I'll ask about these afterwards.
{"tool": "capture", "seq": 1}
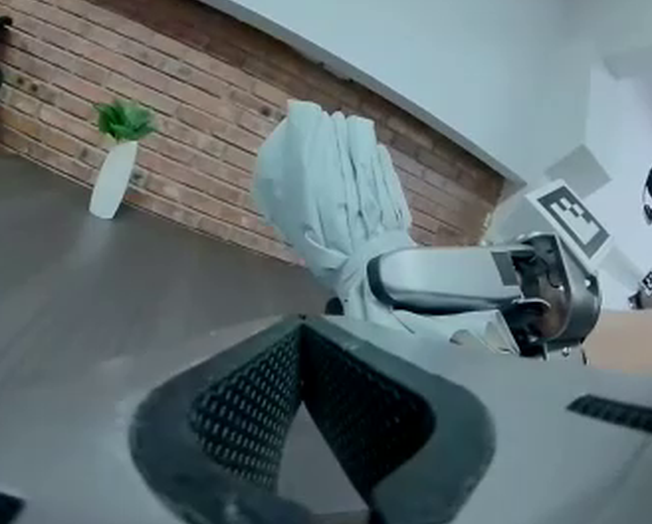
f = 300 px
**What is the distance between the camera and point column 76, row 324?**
approximately 31.8 cm

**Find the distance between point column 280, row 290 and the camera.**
approximately 79.3 cm

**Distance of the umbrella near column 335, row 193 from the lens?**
approximately 16.7 cm

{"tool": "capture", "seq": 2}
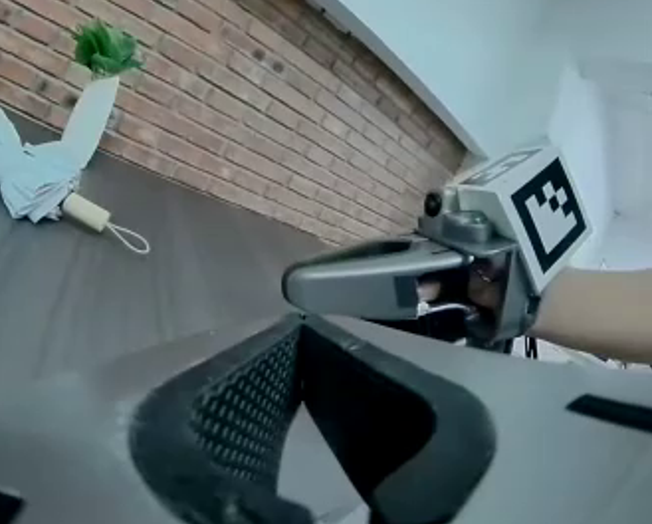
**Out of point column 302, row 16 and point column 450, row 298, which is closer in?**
point column 450, row 298

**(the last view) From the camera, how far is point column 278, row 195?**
approximately 98.4 cm

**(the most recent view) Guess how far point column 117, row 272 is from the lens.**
approximately 34.4 cm

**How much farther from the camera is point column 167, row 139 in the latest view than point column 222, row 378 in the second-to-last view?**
63.5 cm

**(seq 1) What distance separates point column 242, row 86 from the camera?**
approximately 80.5 cm

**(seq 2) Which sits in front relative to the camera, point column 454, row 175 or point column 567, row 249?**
point column 567, row 249

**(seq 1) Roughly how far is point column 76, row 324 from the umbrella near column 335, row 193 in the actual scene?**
approximately 37.2 cm

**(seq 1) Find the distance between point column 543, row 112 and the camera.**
approximately 112.0 cm

